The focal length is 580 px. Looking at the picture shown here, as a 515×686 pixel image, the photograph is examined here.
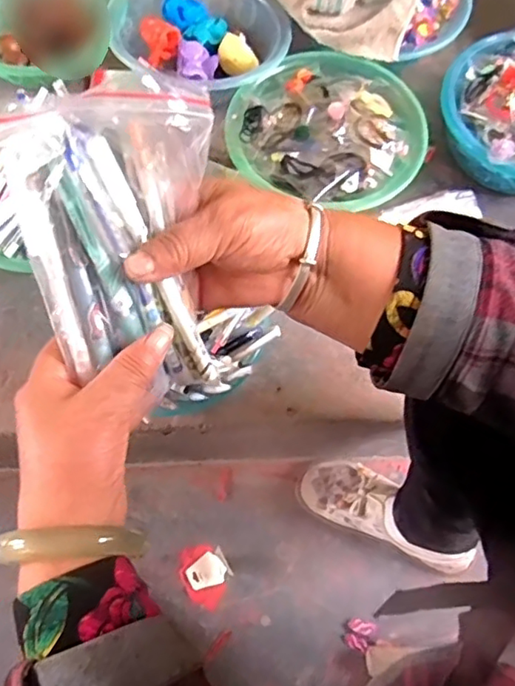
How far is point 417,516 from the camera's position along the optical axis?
667 mm

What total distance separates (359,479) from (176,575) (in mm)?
281

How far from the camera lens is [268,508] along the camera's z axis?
804 millimetres

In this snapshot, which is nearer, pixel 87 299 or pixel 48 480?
pixel 48 480

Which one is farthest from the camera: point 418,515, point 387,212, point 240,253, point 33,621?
point 387,212

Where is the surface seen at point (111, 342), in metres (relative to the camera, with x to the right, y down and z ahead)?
(-0.077, 0.000, 0.296)

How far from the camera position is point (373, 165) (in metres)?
0.72

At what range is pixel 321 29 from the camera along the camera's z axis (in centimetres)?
78.0

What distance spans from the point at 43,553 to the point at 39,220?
157 millimetres

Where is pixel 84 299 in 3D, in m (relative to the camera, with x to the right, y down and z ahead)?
(-0.089, -0.022, 0.289)

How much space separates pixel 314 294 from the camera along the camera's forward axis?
336 millimetres

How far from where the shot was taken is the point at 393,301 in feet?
1.07

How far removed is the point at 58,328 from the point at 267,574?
1.911 feet

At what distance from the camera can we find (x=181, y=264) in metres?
0.29

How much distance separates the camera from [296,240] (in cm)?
31.5

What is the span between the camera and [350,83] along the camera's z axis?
0.74 meters

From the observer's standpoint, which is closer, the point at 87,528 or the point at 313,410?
the point at 87,528

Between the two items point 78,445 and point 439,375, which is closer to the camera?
point 78,445

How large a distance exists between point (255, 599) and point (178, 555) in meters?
0.12

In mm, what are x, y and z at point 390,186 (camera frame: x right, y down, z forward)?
(155, -184, 723)

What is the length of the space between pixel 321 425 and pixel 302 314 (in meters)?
0.34

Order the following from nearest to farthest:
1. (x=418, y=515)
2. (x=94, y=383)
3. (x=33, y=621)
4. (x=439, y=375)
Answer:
1. (x=33, y=621)
2. (x=94, y=383)
3. (x=439, y=375)
4. (x=418, y=515)

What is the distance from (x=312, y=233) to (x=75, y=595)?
21.8 cm
